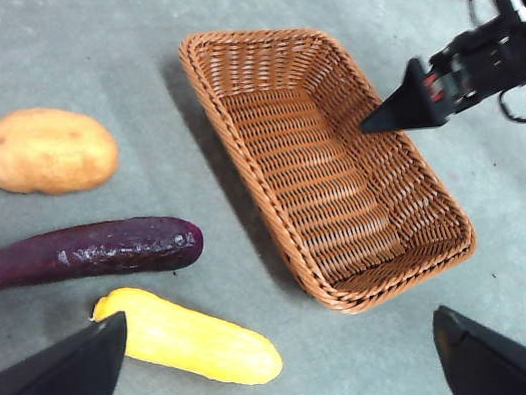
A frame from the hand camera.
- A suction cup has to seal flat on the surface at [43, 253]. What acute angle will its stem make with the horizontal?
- 76 degrees
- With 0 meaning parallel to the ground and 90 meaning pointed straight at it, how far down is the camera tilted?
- 49 degrees
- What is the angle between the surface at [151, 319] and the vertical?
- 89 degrees
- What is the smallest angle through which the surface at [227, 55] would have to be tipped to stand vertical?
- 15 degrees
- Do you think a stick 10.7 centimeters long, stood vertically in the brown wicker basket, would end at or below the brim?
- no
